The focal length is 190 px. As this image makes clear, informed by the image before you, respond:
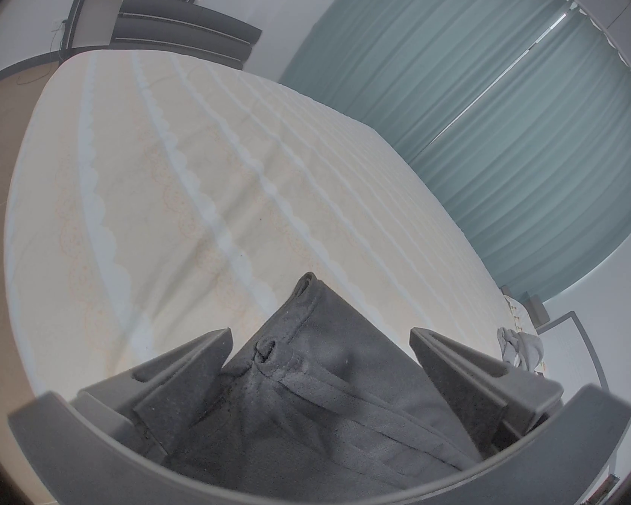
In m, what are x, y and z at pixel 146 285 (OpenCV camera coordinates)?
(-0.097, 0.021, 0.091)

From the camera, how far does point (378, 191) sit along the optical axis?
1.268 feet

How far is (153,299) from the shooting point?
0.297 ft

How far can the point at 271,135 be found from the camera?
25.9cm

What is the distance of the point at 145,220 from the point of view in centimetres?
10.6

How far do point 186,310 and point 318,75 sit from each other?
2.22 m

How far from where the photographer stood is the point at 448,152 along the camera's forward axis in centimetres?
115.1

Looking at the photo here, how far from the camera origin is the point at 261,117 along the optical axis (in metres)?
0.28

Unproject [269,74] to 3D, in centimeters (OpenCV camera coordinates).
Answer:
(-52.5, -191.4, 158.7)

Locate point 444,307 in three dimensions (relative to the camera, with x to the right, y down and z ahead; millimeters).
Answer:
(222, 98, 294)

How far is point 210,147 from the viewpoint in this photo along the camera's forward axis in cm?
17.3

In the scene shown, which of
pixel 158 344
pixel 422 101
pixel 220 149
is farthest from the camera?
pixel 422 101

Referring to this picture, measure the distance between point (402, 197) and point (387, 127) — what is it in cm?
126.6

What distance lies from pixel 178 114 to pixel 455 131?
1.65 m

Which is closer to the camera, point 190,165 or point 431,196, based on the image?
point 190,165

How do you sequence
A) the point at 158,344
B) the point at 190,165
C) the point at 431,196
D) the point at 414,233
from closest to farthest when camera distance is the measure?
the point at 158,344 → the point at 190,165 → the point at 414,233 → the point at 431,196

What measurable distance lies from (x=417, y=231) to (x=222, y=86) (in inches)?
19.66

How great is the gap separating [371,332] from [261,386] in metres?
0.11

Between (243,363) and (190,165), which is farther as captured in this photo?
(190,165)

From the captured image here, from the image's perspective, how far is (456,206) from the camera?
4.140 ft

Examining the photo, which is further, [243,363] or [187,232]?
[187,232]

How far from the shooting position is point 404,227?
1.203 ft

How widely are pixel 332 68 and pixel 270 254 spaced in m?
2.10
